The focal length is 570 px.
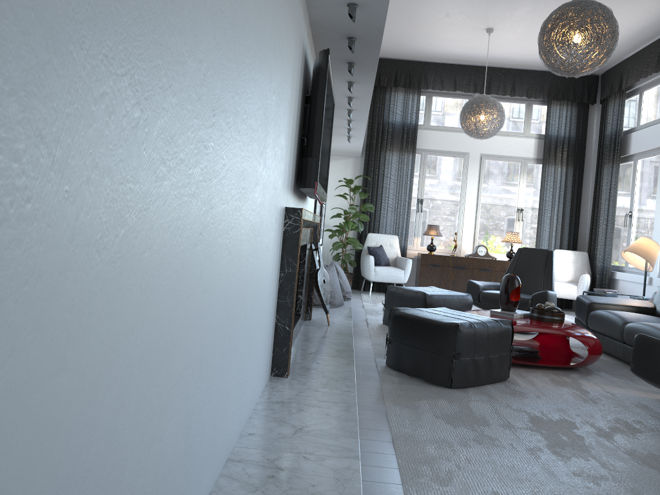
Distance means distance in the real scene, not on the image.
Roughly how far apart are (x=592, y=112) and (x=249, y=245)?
7702 millimetres

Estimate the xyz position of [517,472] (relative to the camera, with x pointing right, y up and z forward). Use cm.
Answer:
(69, -92, 211)

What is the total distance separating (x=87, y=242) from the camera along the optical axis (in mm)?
635

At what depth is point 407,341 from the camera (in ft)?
11.2

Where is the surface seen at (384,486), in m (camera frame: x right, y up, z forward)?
(0.18, -0.87, 1.90)

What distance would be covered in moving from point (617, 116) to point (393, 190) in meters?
3.03

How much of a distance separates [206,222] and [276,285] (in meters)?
1.37

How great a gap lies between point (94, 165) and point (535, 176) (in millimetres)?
8173

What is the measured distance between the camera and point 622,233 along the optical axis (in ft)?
23.8

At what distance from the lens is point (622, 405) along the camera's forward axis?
123 inches

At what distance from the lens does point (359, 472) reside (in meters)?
1.63

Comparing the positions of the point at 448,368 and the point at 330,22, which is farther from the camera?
the point at 448,368

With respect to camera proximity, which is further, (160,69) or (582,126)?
(582,126)

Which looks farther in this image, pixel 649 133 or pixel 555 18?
pixel 649 133

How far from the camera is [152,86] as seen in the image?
79 centimetres

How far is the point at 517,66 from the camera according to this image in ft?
26.0

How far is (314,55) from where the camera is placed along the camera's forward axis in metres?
3.45

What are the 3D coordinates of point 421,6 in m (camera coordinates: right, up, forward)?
(0.99, 2.35, 6.14)

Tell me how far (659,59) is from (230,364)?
6611 millimetres

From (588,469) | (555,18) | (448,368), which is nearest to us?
(588,469)

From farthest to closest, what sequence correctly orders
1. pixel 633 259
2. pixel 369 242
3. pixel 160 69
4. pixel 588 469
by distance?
pixel 369 242, pixel 633 259, pixel 588 469, pixel 160 69

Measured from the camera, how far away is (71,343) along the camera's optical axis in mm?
618

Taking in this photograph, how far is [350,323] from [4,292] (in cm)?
380
